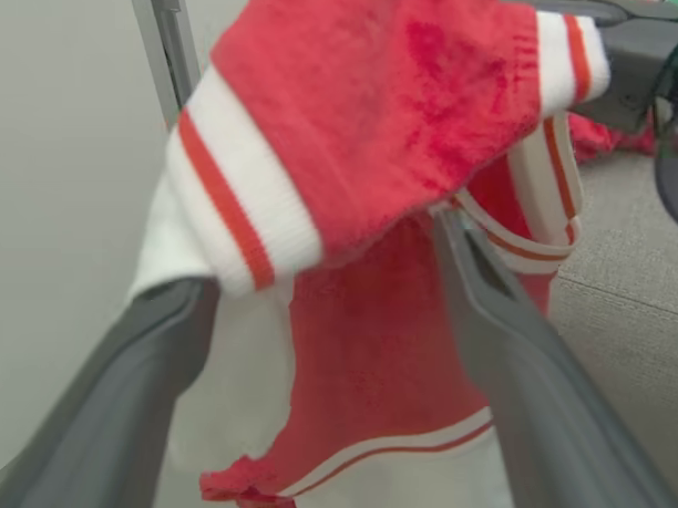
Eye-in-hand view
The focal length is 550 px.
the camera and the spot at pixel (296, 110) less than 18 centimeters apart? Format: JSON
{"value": true}

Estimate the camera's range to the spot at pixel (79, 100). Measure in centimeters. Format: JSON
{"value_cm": 56.4}

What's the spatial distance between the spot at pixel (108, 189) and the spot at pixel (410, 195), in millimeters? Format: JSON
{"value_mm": 599}

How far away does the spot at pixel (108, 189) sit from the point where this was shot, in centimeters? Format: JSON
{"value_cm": 63.0}

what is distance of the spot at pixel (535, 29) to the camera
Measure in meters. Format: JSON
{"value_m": 0.122}

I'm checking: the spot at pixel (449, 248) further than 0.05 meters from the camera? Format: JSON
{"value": true}

